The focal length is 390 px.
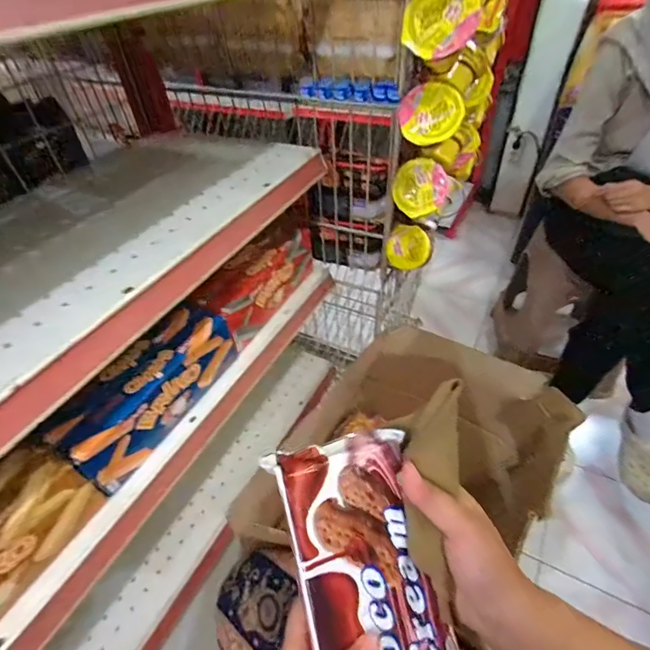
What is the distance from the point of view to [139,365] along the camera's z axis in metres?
0.429

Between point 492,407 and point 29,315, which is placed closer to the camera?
point 29,315

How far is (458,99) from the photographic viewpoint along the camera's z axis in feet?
1.500

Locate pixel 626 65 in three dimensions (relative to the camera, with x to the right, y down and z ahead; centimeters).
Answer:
(60.5, -52.2, 79.3)

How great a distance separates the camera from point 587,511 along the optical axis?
0.998m

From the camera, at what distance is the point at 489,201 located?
82.59 inches

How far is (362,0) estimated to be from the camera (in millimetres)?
436

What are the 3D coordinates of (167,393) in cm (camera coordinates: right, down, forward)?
(-17.4, 7.6, 43.6)

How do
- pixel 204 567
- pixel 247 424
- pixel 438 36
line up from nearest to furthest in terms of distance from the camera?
pixel 438 36 → pixel 204 567 → pixel 247 424

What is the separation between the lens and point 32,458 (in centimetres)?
36.3

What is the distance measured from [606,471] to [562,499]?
29.6 centimetres

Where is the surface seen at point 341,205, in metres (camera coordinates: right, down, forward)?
(0.027, -0.190, 0.630)

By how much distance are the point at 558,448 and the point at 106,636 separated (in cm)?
75.2

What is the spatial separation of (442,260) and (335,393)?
1.058m

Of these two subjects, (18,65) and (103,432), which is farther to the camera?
(18,65)

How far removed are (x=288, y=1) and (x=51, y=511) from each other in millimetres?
594

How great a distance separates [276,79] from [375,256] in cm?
29.9

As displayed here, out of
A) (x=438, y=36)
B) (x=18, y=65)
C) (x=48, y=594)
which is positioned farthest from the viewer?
(x=18, y=65)

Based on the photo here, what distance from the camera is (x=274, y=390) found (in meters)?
0.775

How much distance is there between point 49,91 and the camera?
0.496 m

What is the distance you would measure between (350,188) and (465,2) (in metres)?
0.257

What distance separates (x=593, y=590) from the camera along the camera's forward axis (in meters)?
0.902
